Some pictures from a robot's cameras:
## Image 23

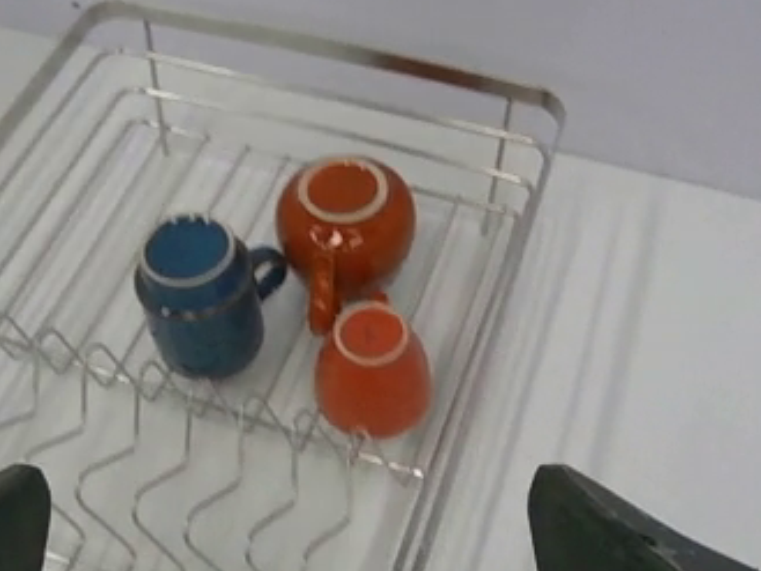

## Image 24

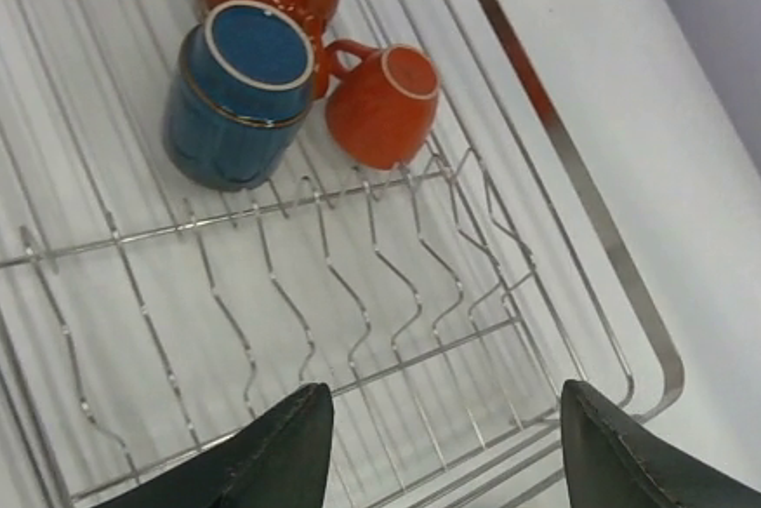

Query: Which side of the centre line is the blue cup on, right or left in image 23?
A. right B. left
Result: B. left
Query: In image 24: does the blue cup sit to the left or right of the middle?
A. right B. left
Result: B. left
